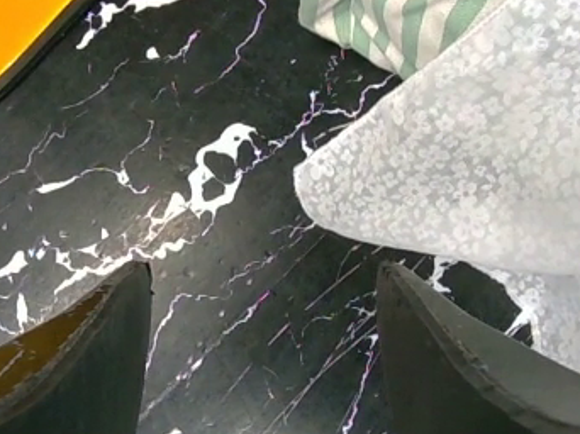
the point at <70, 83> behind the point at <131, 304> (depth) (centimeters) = 17
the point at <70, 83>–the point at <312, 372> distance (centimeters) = 17
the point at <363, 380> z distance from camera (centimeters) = 26
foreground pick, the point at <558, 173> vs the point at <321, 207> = point at <558, 173>
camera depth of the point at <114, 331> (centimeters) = 11
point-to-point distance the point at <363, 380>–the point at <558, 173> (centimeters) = 12
